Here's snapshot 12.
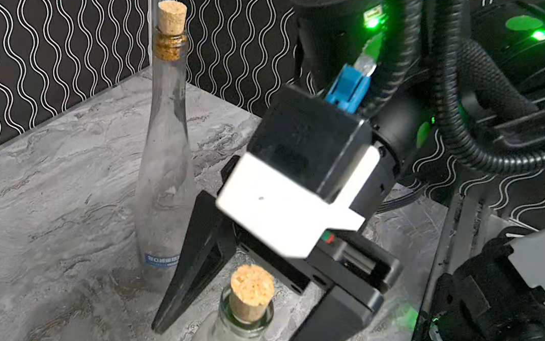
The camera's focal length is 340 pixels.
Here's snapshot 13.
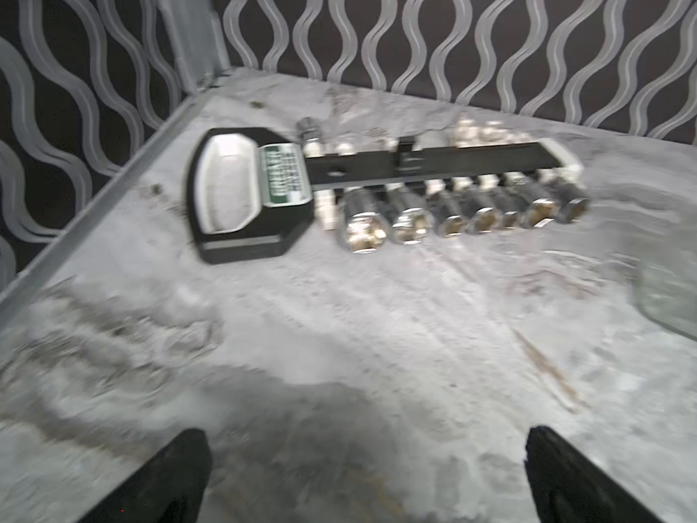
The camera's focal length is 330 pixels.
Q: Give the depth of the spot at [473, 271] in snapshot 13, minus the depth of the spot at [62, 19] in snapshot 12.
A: -391 millimeters
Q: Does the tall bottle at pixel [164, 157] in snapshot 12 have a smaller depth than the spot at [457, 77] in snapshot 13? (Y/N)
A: Y
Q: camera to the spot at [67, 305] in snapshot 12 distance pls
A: 389 millimeters
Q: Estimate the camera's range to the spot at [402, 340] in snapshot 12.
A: 494 millimeters
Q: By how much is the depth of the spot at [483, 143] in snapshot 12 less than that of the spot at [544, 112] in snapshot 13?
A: 190 millimeters
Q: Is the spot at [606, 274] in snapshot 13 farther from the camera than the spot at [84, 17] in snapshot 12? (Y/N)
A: N
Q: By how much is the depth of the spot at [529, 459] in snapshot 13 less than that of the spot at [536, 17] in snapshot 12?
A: 153 millimeters
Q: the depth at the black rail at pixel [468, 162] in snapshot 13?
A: 274 millimeters
